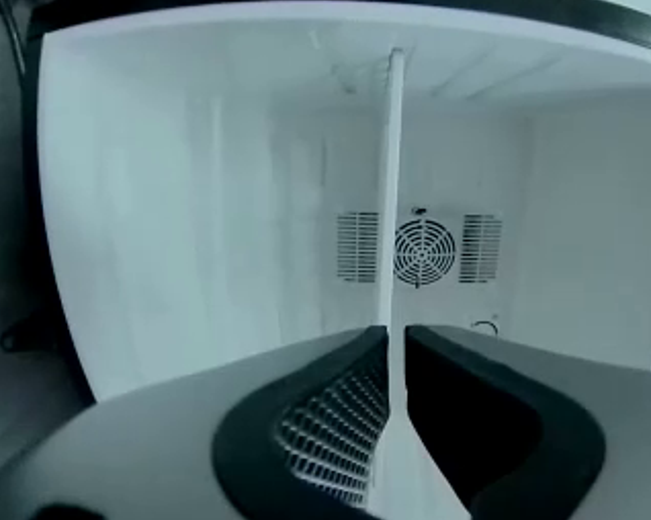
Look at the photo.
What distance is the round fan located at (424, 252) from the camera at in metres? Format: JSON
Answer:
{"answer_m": 0.344}
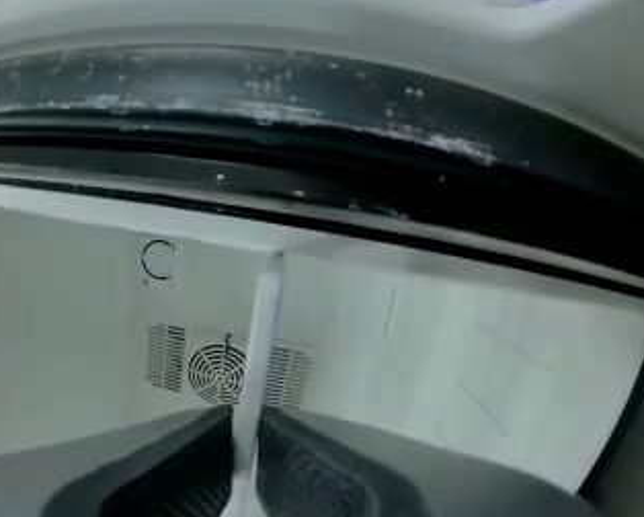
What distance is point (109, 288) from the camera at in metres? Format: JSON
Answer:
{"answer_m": 0.283}
